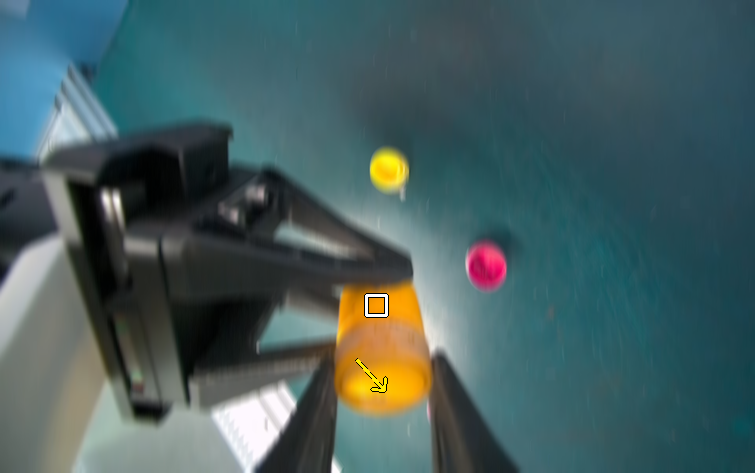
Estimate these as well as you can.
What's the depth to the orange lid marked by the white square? around 105 mm
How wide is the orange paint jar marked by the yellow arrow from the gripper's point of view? around 33 mm
